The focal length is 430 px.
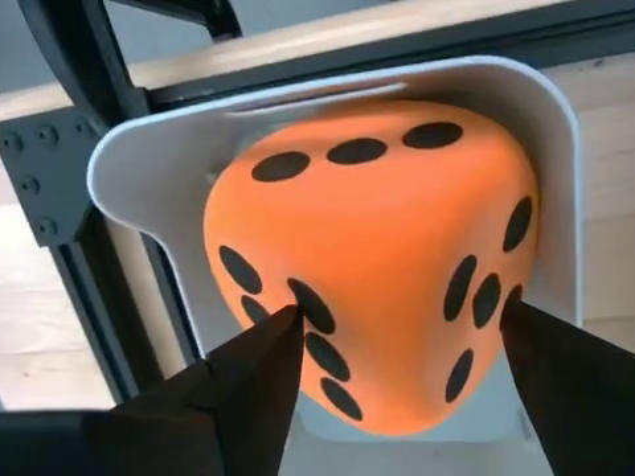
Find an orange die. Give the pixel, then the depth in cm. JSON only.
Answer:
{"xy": [372, 266], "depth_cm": 9.0}

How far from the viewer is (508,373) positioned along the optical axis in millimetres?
203

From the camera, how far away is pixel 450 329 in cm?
10.1

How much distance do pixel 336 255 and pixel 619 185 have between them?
0.448 feet

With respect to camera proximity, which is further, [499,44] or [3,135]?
[3,135]

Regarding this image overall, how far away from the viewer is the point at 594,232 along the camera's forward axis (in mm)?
168

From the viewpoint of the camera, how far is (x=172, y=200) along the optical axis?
15.9 cm

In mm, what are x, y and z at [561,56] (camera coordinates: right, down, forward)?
(88, -65, 145)

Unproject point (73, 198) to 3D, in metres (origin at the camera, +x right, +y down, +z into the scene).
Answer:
(-0.106, -0.017, 0.199)

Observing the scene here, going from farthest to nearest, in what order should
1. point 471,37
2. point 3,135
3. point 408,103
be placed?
point 3,135
point 471,37
point 408,103

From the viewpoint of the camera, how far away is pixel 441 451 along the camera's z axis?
0.768 ft

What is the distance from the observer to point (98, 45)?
6.61 inches

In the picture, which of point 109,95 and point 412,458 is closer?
point 109,95

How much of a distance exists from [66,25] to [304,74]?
0.269 feet

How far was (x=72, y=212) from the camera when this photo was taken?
0.663ft

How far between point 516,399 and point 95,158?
0.210 m

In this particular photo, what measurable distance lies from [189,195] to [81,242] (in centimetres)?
8.1

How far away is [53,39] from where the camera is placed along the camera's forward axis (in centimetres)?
15.1
